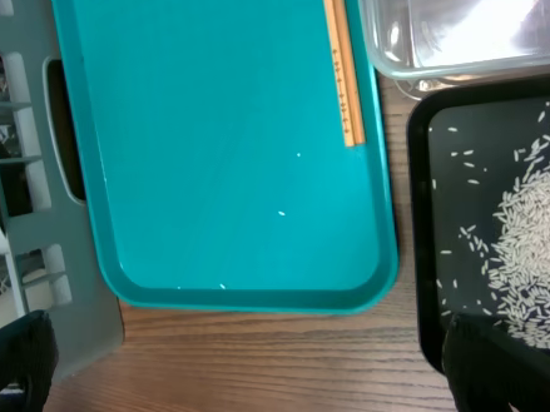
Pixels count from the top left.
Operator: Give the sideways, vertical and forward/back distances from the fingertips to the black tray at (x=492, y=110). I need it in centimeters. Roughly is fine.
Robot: right by 16, then up by 1, then forward by 19
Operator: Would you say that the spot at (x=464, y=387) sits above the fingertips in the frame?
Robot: no
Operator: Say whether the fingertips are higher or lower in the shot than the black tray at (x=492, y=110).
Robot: lower
